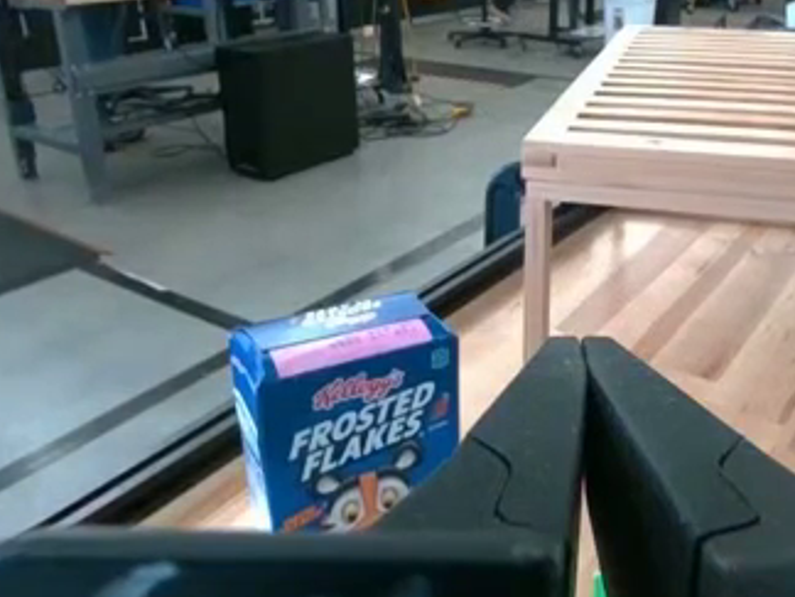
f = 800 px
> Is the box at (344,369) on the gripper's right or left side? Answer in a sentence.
The lateral correction needed for the box at (344,369) is to the left.
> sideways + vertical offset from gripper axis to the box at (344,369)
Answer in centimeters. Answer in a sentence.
The in-plane displacement from the gripper axis to the box at (344,369) amounts to 6.7cm left and 7.5cm down.
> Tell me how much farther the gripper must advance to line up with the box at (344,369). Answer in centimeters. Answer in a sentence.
The fingertips would draw level with the box at (344,369) after a forward move of 13.5cm.
